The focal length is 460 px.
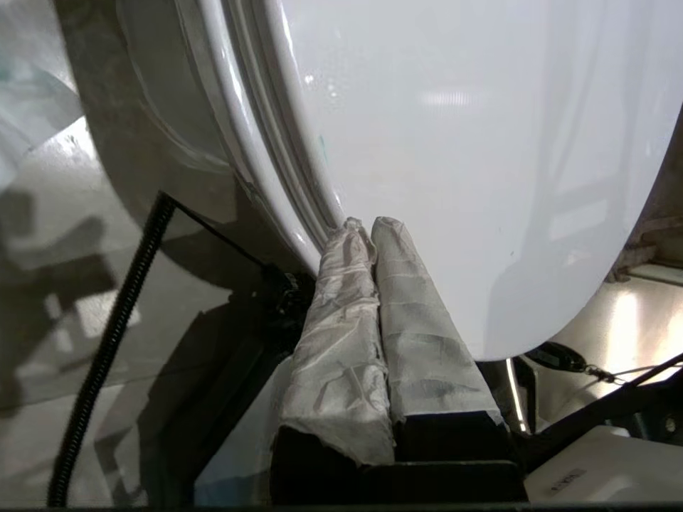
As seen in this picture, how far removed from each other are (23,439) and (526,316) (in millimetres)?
622

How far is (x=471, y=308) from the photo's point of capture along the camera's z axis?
0.27m

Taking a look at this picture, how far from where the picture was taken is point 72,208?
55.7 cm

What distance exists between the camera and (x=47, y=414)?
576mm

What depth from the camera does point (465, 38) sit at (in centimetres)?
23.0

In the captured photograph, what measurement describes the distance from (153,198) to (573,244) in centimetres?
50.3

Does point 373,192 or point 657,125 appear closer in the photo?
point 373,192

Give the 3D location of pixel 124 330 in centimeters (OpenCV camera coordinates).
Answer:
(-29.4, 10.1, 60.7)

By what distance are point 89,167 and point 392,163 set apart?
0.48 m

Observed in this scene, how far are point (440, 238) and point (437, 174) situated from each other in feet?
0.11

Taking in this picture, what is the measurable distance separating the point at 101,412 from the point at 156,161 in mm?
351

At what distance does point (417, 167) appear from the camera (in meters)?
0.23

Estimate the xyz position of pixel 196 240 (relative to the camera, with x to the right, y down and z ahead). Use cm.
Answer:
(-20.4, -2.2, 63.6)

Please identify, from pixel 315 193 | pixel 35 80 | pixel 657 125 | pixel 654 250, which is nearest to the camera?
pixel 315 193

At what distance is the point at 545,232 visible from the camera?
29.4 cm

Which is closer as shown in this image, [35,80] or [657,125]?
[657,125]

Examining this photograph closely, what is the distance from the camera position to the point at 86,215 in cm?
56.5

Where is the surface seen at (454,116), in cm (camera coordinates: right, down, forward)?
(5.7, -7.0, 23.7)

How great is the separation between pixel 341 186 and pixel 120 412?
575 mm

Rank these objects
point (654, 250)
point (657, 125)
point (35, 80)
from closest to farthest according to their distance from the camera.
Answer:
point (657, 125), point (35, 80), point (654, 250)

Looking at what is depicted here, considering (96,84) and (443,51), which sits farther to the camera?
(96,84)

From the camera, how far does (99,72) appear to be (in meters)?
0.56

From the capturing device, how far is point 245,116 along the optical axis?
21.7 centimetres
